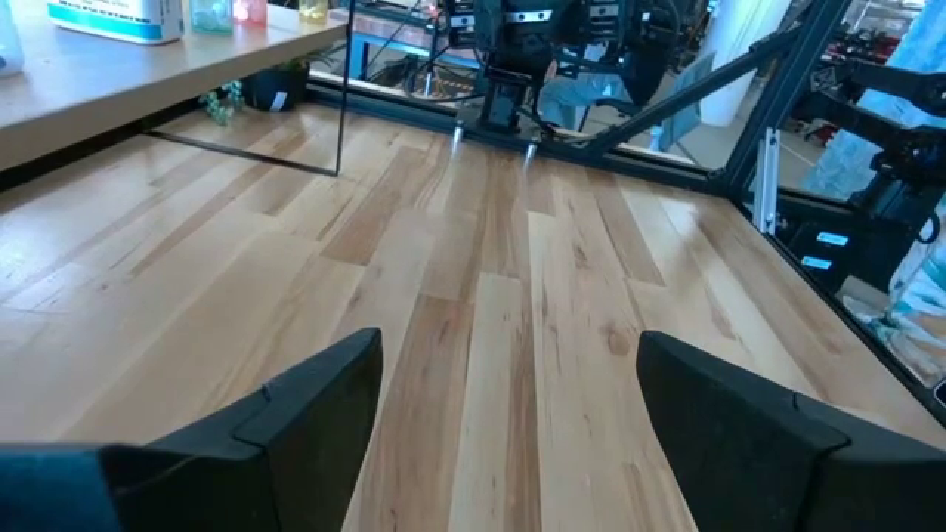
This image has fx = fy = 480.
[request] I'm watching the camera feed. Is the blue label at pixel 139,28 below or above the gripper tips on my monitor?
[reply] above
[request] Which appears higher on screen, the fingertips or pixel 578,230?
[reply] pixel 578,230
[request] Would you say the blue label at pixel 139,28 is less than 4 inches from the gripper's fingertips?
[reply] no
